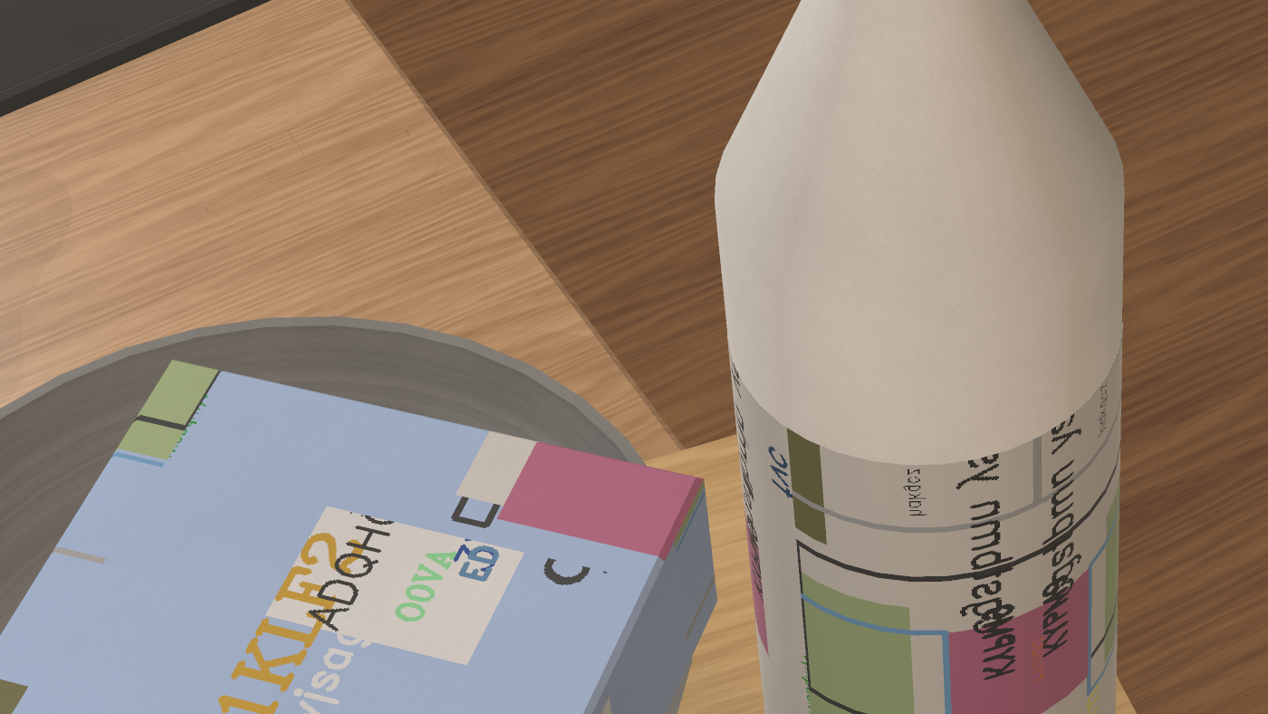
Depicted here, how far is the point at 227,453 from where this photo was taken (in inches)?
18.70

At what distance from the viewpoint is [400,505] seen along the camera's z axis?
46.6 centimetres

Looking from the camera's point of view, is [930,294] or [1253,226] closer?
[930,294]

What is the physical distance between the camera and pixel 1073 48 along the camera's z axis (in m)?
2.22

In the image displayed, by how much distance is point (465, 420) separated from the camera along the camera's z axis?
0.83 meters

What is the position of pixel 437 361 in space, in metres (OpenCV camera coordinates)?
(-0.046, 0.001, 0.831)

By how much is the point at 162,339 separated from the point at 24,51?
0.18 meters

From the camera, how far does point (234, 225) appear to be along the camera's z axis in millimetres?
940

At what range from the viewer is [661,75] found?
223.8 centimetres

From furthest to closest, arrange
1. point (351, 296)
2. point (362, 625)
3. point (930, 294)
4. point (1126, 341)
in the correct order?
point (1126, 341) → point (351, 296) → point (930, 294) → point (362, 625)

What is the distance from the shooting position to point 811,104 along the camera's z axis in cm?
62.3

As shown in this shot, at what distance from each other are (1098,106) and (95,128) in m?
1.29

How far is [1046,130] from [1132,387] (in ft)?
4.62

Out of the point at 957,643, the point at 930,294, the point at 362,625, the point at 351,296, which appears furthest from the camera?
the point at 351,296

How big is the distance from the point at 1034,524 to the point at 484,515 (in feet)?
0.76

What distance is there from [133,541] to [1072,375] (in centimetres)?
24.0

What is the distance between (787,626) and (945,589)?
0.147 feet

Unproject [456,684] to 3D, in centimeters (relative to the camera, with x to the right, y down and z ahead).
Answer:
(-2.2, 4.1, 44.4)

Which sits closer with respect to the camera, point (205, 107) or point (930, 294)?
point (930, 294)

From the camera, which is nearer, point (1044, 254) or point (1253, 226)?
point (1044, 254)

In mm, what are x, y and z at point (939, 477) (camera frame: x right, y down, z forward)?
(57, 23, 658)

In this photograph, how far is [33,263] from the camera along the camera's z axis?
93.6 cm

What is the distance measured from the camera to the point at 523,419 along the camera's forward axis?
2.705 feet
